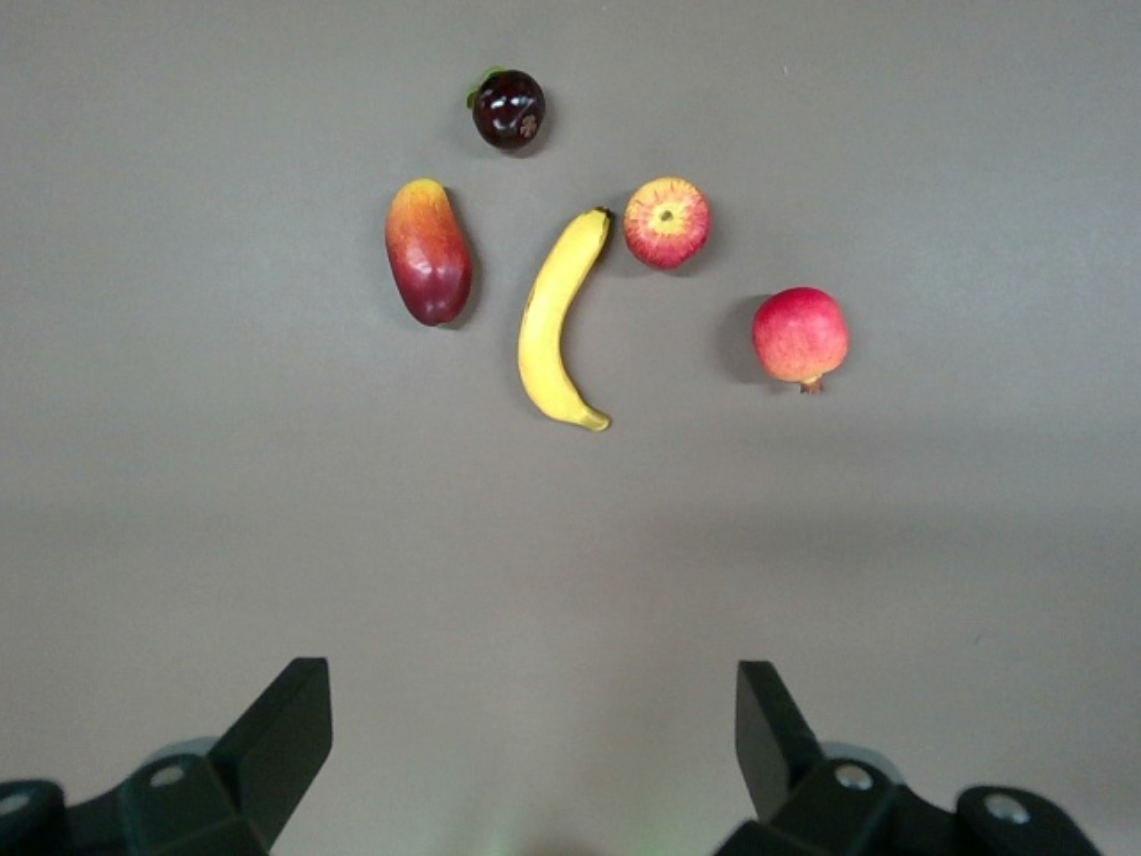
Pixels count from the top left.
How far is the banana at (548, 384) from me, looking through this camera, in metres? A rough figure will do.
It's about 0.60m away.

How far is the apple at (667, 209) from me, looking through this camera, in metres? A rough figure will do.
It's about 0.54m away.

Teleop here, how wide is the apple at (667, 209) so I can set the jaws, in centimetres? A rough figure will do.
I'd say 7cm.

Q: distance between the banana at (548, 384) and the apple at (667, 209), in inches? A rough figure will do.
Approximately 7in.

